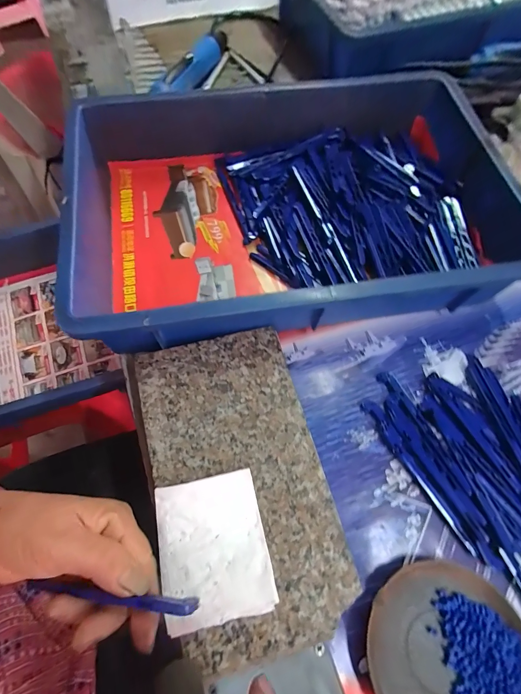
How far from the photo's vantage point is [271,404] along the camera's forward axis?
27.1 centimetres

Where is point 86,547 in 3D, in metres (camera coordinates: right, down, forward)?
(-0.101, 0.117, 0.168)

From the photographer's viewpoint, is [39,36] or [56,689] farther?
[39,36]

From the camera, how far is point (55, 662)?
0.23 metres

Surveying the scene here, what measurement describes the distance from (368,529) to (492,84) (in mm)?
601

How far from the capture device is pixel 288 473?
9.66 inches

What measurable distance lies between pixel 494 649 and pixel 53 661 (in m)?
0.34

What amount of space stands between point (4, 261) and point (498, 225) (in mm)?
710

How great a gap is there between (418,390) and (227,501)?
0.687ft

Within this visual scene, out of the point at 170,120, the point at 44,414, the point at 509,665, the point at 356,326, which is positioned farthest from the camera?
the point at 44,414

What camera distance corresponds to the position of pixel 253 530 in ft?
0.73

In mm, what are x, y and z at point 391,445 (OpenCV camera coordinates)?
(116, 91, 281)

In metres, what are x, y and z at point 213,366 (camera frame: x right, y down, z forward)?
(-0.044, 0.020, 0.284)

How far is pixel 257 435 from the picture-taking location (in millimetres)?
258

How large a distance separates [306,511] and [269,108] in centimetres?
43.3

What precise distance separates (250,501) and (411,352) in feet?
0.72

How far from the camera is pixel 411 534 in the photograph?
0.822 feet

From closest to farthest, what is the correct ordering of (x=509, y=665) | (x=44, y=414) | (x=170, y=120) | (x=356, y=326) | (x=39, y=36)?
(x=509, y=665), (x=356, y=326), (x=170, y=120), (x=44, y=414), (x=39, y=36)

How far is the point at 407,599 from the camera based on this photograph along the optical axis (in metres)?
0.22

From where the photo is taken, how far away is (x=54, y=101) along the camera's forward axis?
3.077ft

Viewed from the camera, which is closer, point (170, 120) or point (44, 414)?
point (170, 120)

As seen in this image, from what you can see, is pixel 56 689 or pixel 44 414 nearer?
pixel 56 689

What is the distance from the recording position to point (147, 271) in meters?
0.35
